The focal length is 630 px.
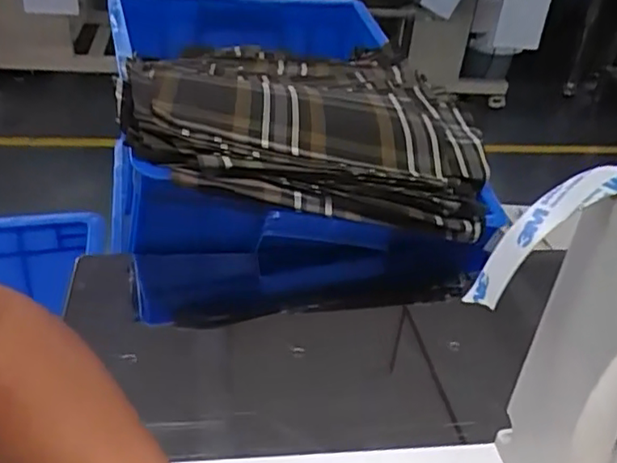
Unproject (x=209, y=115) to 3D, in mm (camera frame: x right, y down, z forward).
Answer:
(-87, -101, 549)

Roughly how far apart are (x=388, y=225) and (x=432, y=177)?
2.58 inches

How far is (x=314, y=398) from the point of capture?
649mm

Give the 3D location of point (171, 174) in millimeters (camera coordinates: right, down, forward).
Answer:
(-108, -45, 496)

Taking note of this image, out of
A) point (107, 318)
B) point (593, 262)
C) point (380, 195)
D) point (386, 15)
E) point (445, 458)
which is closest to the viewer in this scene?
point (593, 262)

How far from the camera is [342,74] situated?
704mm

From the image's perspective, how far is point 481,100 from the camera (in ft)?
8.936

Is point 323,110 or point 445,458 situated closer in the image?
point 445,458

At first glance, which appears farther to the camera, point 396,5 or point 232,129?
point 396,5

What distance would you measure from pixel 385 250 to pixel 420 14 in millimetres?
1781

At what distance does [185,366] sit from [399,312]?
215mm

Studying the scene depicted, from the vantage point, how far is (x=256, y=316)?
57.7 centimetres

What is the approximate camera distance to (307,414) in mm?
656

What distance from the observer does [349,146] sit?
1.864 ft

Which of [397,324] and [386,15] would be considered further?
[386,15]

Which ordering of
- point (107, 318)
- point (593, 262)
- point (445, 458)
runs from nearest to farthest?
point (593, 262)
point (445, 458)
point (107, 318)

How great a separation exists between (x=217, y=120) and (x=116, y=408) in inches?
11.77

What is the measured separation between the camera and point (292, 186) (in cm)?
51.5

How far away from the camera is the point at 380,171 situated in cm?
54.6

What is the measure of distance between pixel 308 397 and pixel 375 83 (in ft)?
1.122

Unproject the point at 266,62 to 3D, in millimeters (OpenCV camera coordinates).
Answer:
(-47, -189, 704)

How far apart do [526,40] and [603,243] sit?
257.4 cm

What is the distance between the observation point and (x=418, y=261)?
22.26 inches
